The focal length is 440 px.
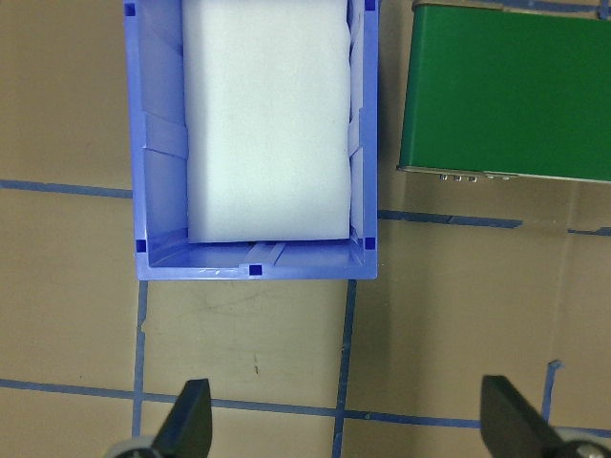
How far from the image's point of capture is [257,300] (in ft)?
1.697

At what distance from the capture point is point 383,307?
51.3 centimetres

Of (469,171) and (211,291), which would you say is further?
(211,291)

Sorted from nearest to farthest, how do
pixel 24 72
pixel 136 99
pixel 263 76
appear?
1. pixel 136 99
2. pixel 263 76
3. pixel 24 72

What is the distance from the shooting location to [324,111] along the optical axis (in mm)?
460

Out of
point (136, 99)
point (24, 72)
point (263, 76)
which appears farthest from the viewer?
point (24, 72)

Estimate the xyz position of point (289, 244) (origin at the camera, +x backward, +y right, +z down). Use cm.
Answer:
(-48.1, -2.1, 1.7)

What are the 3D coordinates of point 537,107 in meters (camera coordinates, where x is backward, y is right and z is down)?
(-0.420, 0.217, -0.116)

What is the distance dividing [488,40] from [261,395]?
1.489ft

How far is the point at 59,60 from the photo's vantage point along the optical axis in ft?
1.638

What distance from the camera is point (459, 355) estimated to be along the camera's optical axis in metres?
0.516

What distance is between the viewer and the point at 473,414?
52.2 centimetres

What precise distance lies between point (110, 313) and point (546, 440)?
1.684ft

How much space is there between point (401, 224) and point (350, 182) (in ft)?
0.276

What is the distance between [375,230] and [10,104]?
1.468 ft

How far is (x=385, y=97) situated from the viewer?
49.1 centimetres

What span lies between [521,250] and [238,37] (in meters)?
0.388

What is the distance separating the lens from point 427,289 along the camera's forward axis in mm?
510

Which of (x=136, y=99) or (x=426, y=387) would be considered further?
(x=426, y=387)

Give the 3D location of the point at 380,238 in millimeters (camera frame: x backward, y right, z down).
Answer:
(-506, 81, 10)

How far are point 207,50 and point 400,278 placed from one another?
1.066 ft

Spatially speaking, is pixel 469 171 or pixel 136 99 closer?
pixel 136 99

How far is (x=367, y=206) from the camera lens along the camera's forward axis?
0.363 meters
